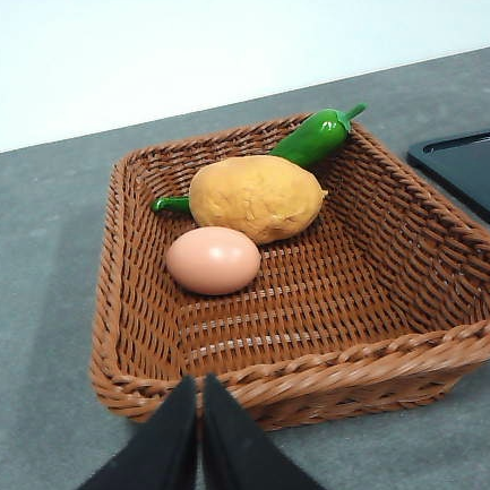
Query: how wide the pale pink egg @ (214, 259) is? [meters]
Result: 0.06 meters
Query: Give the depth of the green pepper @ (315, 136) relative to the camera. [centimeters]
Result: 39 centimeters
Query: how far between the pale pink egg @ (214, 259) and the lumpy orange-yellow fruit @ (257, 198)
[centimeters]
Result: 6 centimeters
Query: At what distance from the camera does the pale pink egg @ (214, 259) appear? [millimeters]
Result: 311 millimeters
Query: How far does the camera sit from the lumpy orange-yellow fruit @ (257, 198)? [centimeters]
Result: 34 centimeters
